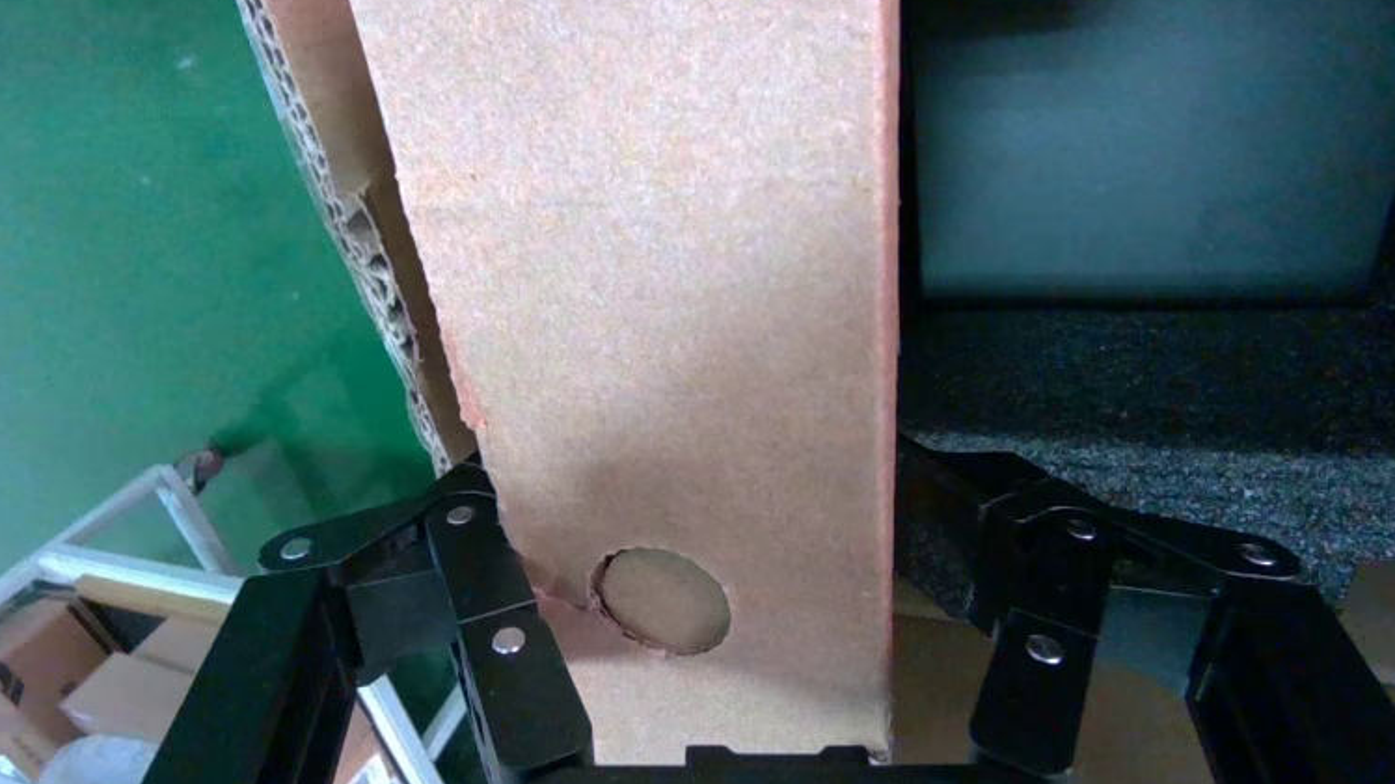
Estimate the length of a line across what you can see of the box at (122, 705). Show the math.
True size ≈ 11.6 cm
Edges: (114, 735), (137, 658)
Size in pixels = √((137 - 114)² + (735 - 658)²) = 80 px
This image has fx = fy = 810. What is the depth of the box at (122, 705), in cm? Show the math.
Depth = focal length · true size / size in pixels = 810 · 11.6 / 80 = 117.5 cm
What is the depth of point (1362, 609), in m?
0.30
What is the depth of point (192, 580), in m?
1.28
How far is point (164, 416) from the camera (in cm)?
179.3
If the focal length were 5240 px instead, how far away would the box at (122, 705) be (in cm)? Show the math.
Depth = focal length · true size / size in pixels = 5240 · 11.6 / 80 = 759.8 cm
